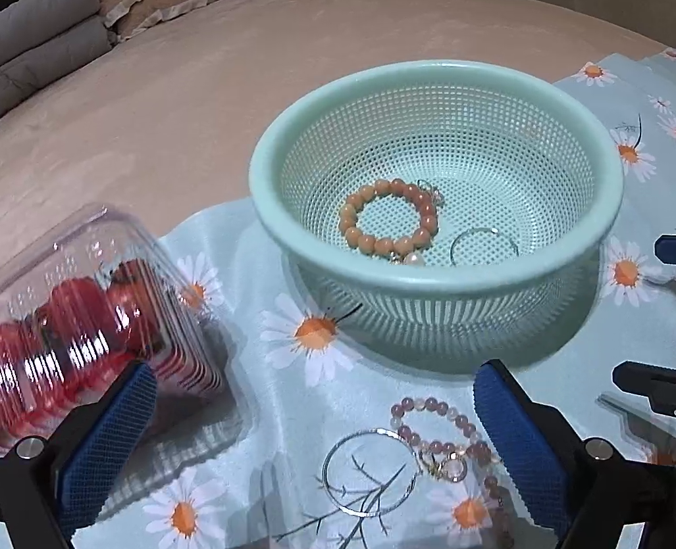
Which is nearer to the camera, would you say: point column 35, row 91 or point column 471, row 206? Answer: I'd say point column 471, row 206.
Which is nearer to the camera, would you say: point column 438, row 219 or point column 490, row 496? Answer: I'd say point column 490, row 496.
Which is nearer to the camera, would you say: point column 486, row 311 or point column 115, row 260? Answer: I'd say point column 115, row 260.
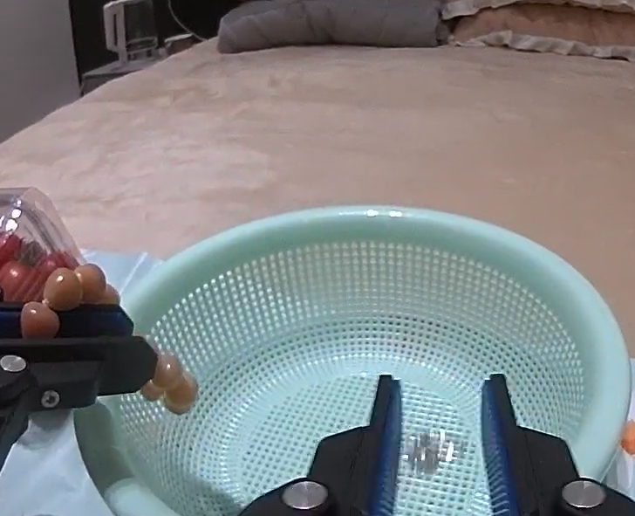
Which is nearer to the camera, would you say: point column 153, row 461 or point column 264, row 10? Answer: I'd say point column 153, row 461.
Which is nearer to the camera, would you say: point column 38, row 333 or point column 496, row 244? Answer: I'd say point column 38, row 333.
Which is nearer to the camera, would you say: point column 283, row 149 or point column 318, row 384? Answer: I'd say point column 318, row 384.
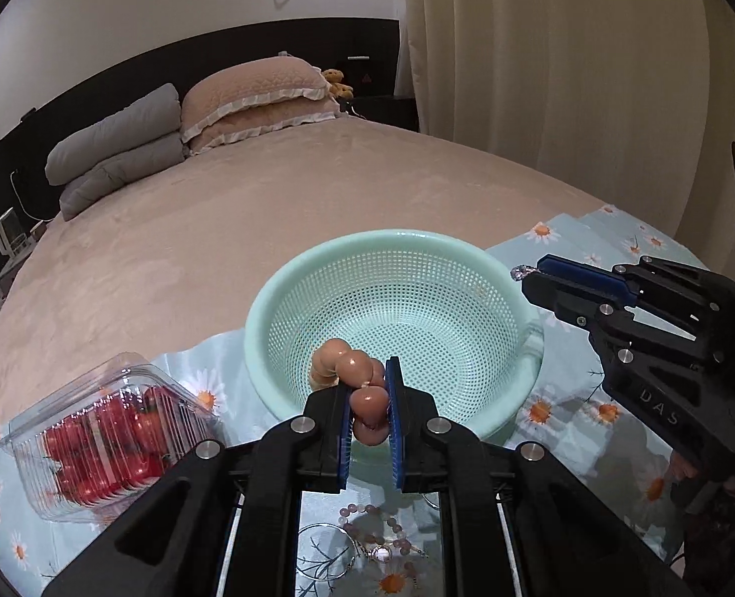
Which is nearer to the camera, would you say: point column 327, row 535 or point column 380, row 185? Answer: I'd say point column 327, row 535.
Which is nearer to the camera, would you say: point column 413, row 149 or point column 162, row 330? Answer: I'd say point column 162, row 330.
Which is nearer to the camera, would you say: point column 437, row 223 or point column 322, row 116? Answer: I'd say point column 437, row 223.
